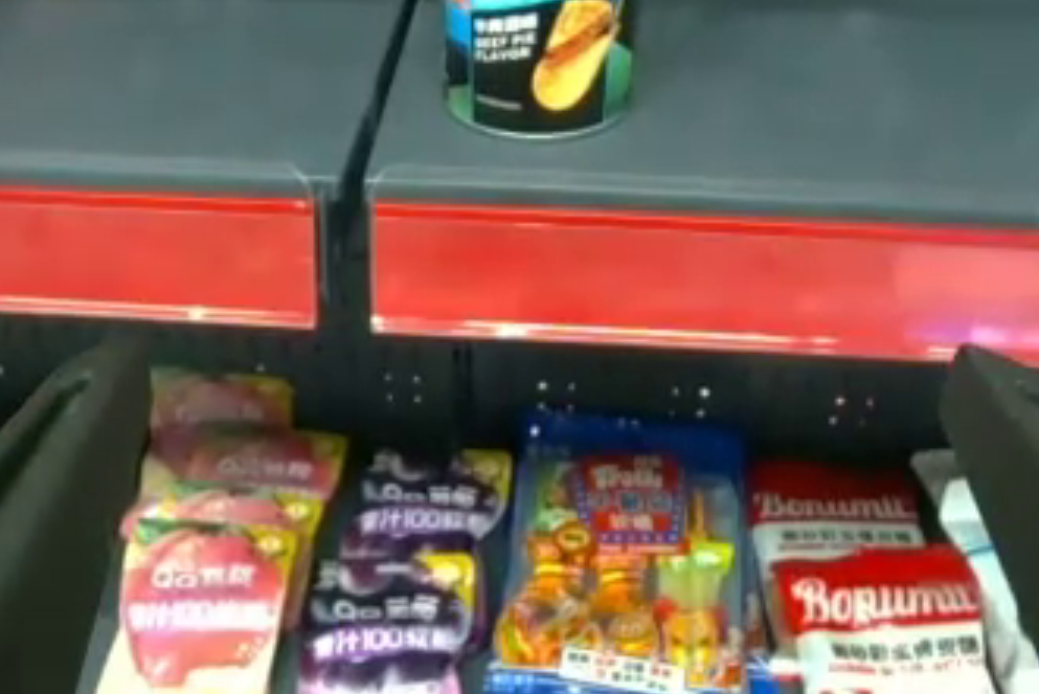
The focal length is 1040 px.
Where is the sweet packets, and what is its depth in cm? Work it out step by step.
Location: (619, 579)
Endpoints: (509, 550), (745, 585)
Apparent size = √((745 − 509)² + (585 − 550)²) = 239 px
True size ≈ 15.5 cm
Distance = focal length × true size ÷ apparent size = 1040 × 15.5 ÷ 239 = 67.4 cm
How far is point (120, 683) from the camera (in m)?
0.65
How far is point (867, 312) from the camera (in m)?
0.31
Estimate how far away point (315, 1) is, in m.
0.42
